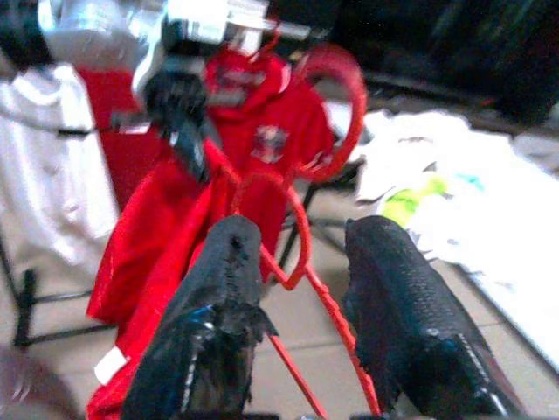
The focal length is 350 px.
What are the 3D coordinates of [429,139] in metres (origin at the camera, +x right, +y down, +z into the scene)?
(0.329, -0.146, 0.757)

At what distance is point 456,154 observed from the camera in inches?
28.58

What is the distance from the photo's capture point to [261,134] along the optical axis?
0.889m

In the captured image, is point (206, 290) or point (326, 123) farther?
point (326, 123)

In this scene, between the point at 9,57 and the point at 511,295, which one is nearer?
the point at 9,57

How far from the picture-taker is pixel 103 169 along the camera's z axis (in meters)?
0.700

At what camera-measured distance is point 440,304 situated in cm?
6.1

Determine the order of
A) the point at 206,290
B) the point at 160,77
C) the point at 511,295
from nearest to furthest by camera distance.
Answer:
the point at 206,290 → the point at 160,77 → the point at 511,295

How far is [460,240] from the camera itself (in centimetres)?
54.9

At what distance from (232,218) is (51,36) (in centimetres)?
33.1

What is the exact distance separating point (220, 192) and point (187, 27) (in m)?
0.130

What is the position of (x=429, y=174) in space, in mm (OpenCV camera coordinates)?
(287, -60, 661)

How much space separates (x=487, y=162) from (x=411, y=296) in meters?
0.813

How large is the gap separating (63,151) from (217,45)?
55.7 cm

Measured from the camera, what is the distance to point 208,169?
27.3 centimetres

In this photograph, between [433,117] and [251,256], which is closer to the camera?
[251,256]

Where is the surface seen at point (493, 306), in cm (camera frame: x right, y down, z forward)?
(31.0, 14.5, 49.6)

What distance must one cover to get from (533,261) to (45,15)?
0.686 meters

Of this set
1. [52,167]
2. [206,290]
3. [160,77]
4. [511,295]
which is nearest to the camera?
[206,290]

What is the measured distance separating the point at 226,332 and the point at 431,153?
0.776 meters

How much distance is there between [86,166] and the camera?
2.196 ft

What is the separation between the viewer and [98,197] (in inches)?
28.01

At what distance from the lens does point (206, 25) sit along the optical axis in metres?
0.269
